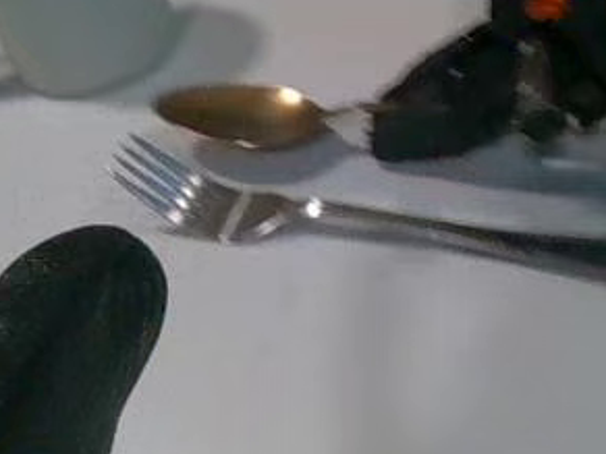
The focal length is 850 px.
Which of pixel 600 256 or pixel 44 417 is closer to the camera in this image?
pixel 44 417

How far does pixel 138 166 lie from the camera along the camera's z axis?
1.045 ft

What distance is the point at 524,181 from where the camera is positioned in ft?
0.953

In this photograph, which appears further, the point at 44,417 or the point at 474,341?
the point at 474,341

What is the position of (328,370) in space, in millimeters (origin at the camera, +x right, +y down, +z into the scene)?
(8, 42, 249)

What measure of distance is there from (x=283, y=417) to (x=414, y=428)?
0.120ft

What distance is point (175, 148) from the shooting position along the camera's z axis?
33.4 cm

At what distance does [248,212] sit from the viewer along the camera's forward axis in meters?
0.298

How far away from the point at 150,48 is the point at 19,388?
31.7 centimetres

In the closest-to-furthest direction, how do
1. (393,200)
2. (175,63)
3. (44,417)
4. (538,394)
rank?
(44,417)
(538,394)
(393,200)
(175,63)

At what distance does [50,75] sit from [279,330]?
0.169 metres

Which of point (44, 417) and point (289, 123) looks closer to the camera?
point (44, 417)

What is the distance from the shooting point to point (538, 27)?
0.799 feet

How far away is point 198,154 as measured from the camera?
1.077 feet

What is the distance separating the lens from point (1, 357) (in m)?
0.070

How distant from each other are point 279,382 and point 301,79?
14.8 centimetres

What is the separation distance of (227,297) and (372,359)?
54 mm

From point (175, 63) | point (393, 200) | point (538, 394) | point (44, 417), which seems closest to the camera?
point (44, 417)

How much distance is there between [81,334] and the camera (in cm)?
7.9

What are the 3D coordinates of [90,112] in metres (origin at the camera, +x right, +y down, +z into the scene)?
(-0.088, -0.047, 0.358)

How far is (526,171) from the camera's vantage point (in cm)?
29.4

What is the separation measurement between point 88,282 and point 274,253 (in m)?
0.202

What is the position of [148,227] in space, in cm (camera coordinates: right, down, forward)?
(-5.4, 0.0, 30.3)
